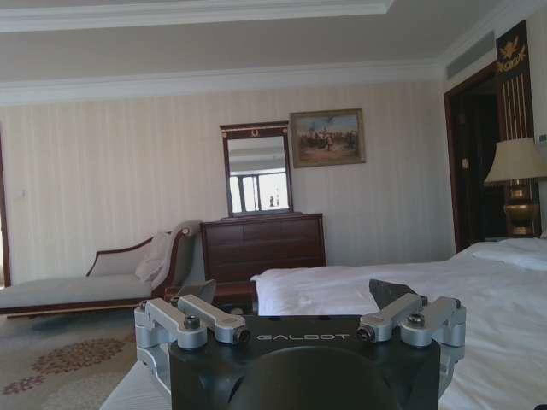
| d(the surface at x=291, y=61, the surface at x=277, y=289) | 2.85 metres |
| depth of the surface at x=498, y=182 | 2.49 metres |
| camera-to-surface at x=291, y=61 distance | 3.52 metres |
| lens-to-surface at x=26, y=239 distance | 3.54 metres |
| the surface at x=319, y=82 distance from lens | 3.73 metres |
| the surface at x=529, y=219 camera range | 2.45 metres |
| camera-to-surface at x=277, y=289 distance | 1.38 metres |
